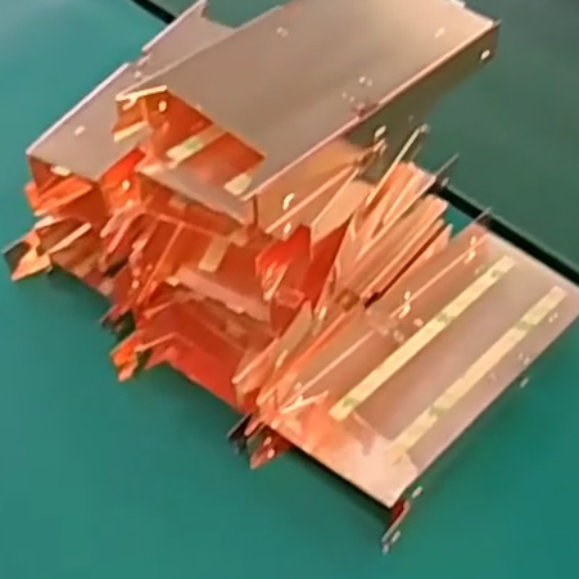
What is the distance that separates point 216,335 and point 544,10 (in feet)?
1.62

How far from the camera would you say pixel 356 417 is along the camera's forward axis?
1.458ft

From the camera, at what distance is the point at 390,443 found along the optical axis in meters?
0.43

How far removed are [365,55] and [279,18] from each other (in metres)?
0.05

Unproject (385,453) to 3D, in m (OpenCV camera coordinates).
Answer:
(0.047, 0.079, 0.430)

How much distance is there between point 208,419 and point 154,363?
0.168ft

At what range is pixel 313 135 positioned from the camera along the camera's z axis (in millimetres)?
372

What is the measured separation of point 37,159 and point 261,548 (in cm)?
22.5

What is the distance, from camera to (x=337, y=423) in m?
0.44

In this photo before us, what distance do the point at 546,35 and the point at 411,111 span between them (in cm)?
42.3

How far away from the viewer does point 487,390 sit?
44.8 cm

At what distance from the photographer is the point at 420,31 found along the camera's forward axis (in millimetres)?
416

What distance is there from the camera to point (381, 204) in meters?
0.47

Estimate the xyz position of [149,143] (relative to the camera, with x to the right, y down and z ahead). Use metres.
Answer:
(-0.062, -0.067, 0.410)

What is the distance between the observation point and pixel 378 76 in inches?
15.65

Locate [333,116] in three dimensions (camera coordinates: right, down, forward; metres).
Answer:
(0.019, -0.075, 0.379)

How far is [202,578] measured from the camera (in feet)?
1.43
